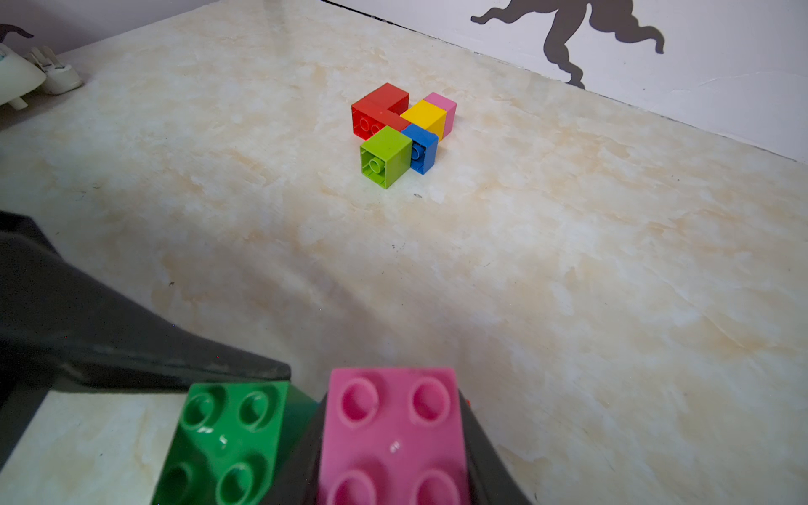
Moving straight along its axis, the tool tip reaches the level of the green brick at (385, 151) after 195 millimetres.
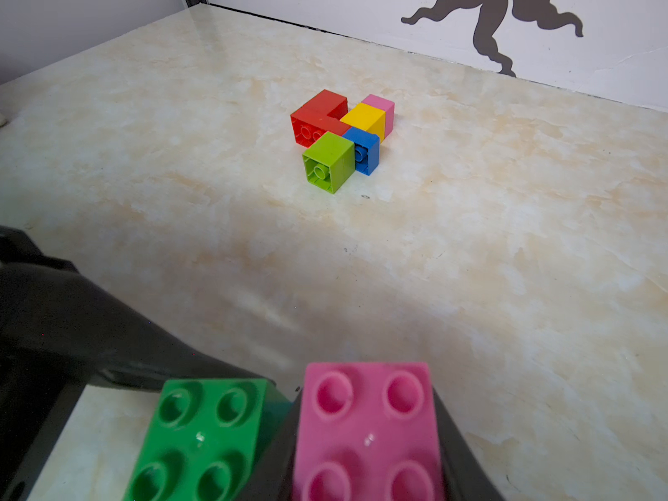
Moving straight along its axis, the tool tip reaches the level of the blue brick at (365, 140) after 212 millimetres.
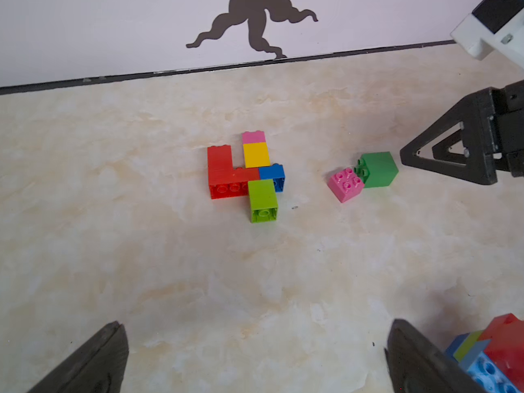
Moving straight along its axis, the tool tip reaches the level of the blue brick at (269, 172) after 247 millimetres.
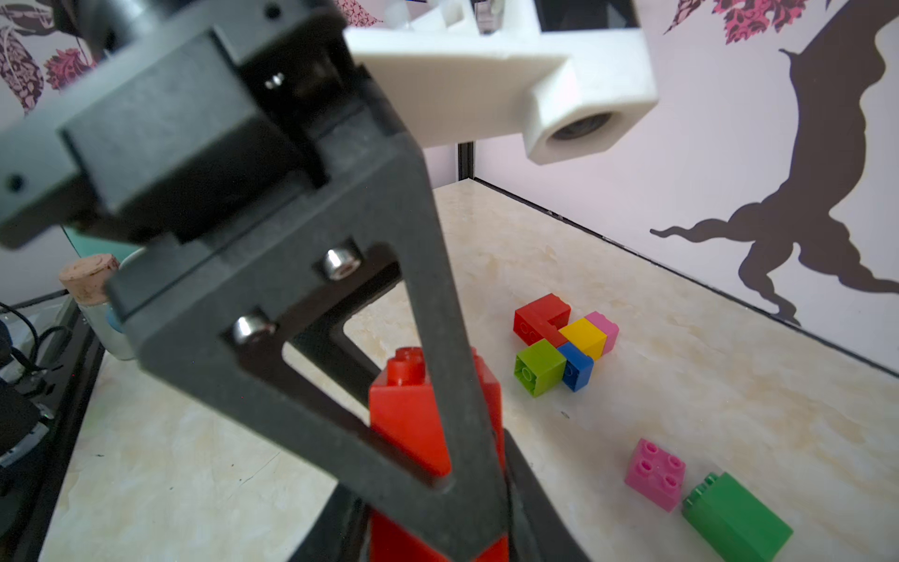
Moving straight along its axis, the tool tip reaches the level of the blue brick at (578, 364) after 176 millimetres.
